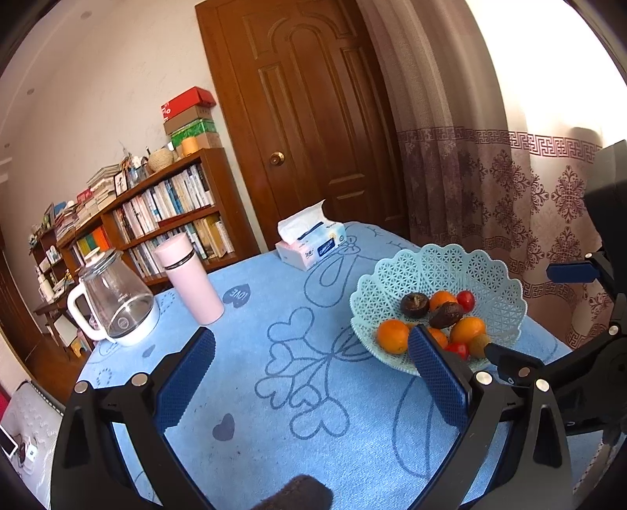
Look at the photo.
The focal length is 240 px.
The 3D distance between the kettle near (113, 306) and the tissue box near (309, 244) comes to 43.1 centimetres.
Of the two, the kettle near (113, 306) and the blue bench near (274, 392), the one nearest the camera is the blue bench.
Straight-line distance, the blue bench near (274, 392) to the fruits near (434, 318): 20.0 centimetres.
